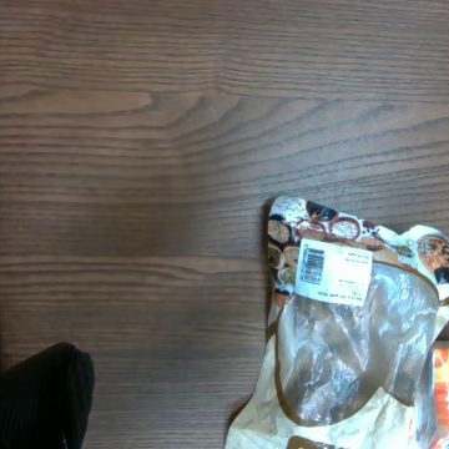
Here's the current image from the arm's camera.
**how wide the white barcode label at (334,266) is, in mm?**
About 48mm, judging by the image.

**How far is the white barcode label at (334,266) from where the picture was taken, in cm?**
That's 27.0cm.

